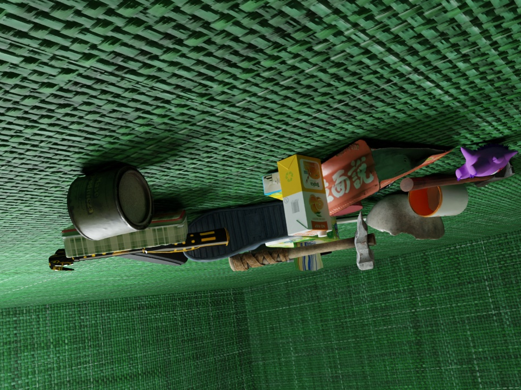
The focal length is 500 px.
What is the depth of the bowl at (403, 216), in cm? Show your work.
Opposite edges: (372, 207), (444, 233)
True size parallel to the image plane ≈ 17.4 cm
Size in pixels = √((444 − 372)² + (233 − 207)²) = 77 px
Depth = focal length × true size / size in pixels = 500 × 17.4 / 77 = 113.0 cm
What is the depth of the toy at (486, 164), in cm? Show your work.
Opposite edges: (457, 178), (517, 151)
True size parallel to the image plane ≈ 11.3 cm
Size in pixels = √((517 − 457)² + (178 − 151)²) = 66 px
Depth = focal length × true size / size in pixels = 500 × 11.3 / 66 = 85.6 cm
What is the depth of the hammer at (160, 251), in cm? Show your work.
Opposite edges: (49, 265), (228, 242)
True size parallel to the image plane ≈ 33.5 cm
Size in pixels = √((228 − 49)² + (265 − 242)²) = 180 px
Depth = focal length × true size / size in pixels = 500 × 33.5 / 180 = 93.1 cm
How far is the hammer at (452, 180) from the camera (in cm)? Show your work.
Opposite edges: (400, 189), (513, 171)
True size parallel to the image plane ≈ 22.3 cm
Size in pixels = √((513 − 400)² + (189 − 171)²) = 114 px
Depth = focal length × true size / size in pixels = 500 × 22.3 / 114 = 97.8 cm
